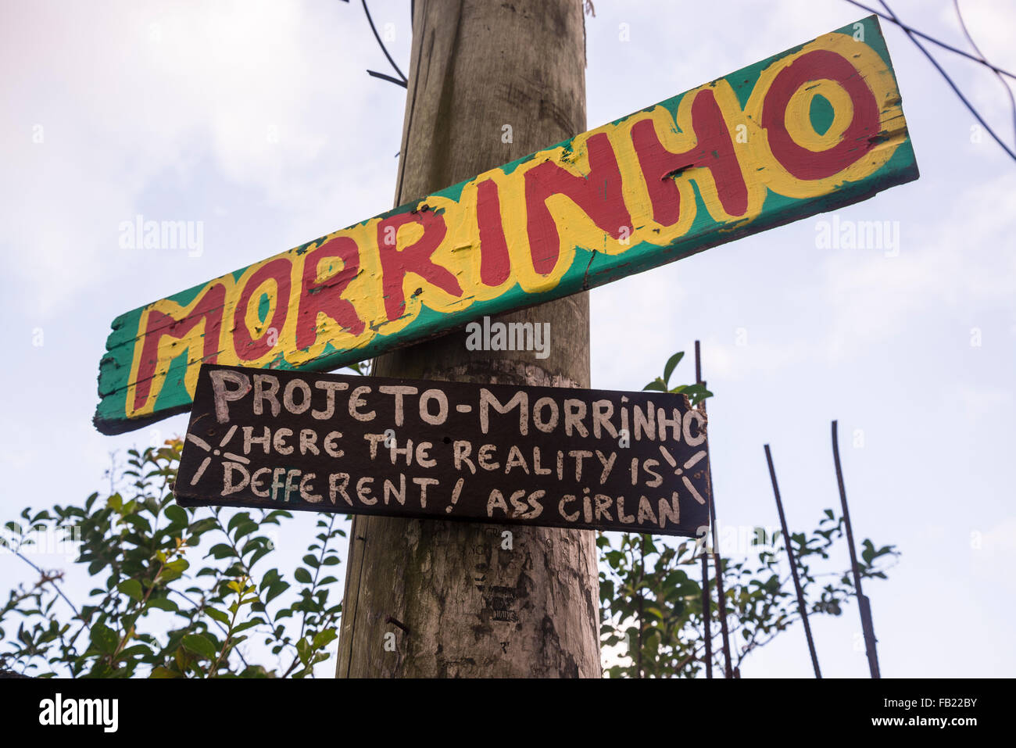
- Camera distance of the point at (544, 635)?
- 88.3 cm
- Which is the more distant of the point at (169, 320) and the point at (632, 452)?
- The point at (169, 320)
- Estimate the distance that separates the black wooden sign at (447, 450) and the point at (169, 320).
- 49.5 cm
- What is the distance between the camera and the black wooden sign at (447, 450)?
- 93.7 cm
